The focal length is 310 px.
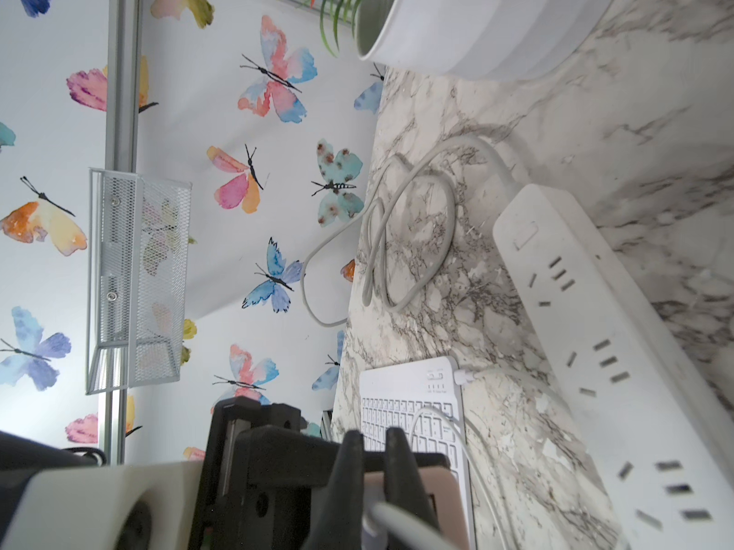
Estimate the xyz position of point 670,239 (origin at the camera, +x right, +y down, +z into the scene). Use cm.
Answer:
(12.9, -1.4, 13.1)

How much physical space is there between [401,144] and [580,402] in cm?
36.2

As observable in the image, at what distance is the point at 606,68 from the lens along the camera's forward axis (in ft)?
0.537

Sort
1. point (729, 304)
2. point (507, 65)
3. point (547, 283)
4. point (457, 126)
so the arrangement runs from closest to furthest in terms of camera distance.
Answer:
point (729, 304) → point (547, 283) → point (507, 65) → point (457, 126)

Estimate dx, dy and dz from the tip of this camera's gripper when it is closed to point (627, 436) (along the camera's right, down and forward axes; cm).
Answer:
(9.8, 0.7, 2.2)

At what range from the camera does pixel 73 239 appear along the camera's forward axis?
523 mm

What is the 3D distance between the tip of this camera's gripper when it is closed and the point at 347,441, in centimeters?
1.1

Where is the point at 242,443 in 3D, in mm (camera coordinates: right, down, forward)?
(-50, 63, 124)

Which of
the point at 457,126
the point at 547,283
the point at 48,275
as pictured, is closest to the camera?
the point at 547,283

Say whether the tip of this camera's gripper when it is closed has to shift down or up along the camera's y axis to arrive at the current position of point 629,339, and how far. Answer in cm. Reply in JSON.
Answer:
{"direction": "up", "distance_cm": 2.7}

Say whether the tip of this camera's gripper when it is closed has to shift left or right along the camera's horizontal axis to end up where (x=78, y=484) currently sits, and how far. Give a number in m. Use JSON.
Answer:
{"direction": "left", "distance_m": 0.062}

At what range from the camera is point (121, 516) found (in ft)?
0.212

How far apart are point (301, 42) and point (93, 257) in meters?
0.468

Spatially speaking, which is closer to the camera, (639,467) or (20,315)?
(639,467)

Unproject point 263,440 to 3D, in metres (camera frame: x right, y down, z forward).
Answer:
(-0.042, 0.062, 0.124)

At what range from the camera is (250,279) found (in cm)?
60.6

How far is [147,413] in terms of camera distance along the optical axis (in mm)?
616

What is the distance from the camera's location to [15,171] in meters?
0.479

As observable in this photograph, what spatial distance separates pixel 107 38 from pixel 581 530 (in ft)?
2.434

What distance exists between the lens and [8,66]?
444 millimetres

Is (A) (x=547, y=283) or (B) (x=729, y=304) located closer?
(B) (x=729, y=304)

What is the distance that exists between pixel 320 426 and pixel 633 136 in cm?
72.5

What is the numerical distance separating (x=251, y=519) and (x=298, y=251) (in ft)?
1.740

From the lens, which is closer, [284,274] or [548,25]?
[548,25]

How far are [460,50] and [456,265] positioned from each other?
6.04 inches

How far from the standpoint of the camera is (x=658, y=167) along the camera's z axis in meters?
0.138

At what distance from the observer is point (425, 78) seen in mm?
369
